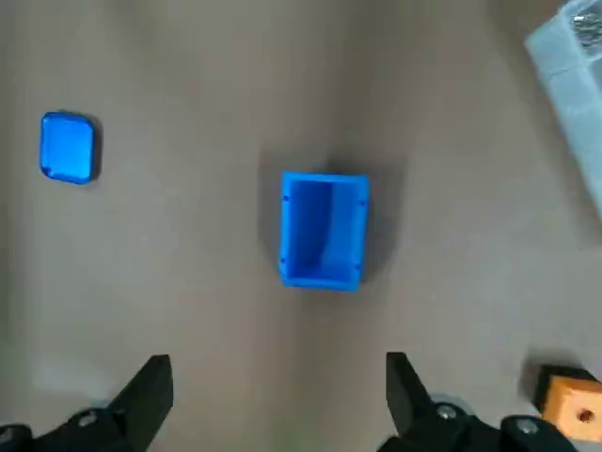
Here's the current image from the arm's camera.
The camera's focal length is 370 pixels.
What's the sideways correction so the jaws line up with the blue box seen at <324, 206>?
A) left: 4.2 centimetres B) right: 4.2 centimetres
B
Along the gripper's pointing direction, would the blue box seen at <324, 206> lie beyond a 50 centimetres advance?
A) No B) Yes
A
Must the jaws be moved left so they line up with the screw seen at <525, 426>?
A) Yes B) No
B
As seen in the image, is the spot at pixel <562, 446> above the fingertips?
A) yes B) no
B
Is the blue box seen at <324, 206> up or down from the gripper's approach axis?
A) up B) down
A
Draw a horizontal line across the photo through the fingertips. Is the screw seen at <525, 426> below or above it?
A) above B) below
B
